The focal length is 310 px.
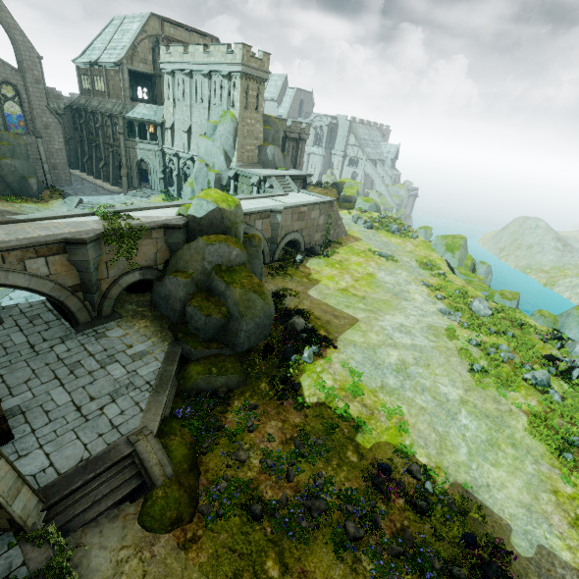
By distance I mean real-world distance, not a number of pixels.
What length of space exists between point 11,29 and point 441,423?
5262 centimetres

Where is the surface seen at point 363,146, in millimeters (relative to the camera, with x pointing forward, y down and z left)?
(69649, -31581, -16442)

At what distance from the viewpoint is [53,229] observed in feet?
51.6

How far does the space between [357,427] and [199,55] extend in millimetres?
38259

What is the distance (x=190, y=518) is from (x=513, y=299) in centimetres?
2827

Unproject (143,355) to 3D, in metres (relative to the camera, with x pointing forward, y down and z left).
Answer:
(15.46, 3.27, 7.18)

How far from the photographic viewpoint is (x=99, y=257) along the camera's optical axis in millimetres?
16091

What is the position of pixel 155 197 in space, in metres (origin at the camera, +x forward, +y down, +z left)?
(41.37, -12.08, 17.62)

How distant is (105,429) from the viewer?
11715 mm

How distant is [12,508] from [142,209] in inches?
651

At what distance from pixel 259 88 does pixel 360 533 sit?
122ft

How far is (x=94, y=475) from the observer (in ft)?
33.6

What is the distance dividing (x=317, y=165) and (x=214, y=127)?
43467 mm

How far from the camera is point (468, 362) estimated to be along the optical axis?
18.4 m

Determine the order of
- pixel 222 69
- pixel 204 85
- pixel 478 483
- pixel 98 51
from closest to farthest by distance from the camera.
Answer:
1. pixel 478 483
2. pixel 222 69
3. pixel 204 85
4. pixel 98 51

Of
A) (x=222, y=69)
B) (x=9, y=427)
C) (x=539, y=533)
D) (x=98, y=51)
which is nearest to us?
(x=9, y=427)

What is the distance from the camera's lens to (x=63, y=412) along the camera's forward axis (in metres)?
12.1

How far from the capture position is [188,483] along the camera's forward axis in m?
11.3

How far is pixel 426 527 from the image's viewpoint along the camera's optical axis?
11.2 meters

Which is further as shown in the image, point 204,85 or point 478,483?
point 204,85

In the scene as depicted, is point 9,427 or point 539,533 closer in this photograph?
point 9,427

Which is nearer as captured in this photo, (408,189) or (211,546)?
(211,546)

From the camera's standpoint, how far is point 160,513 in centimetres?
1037
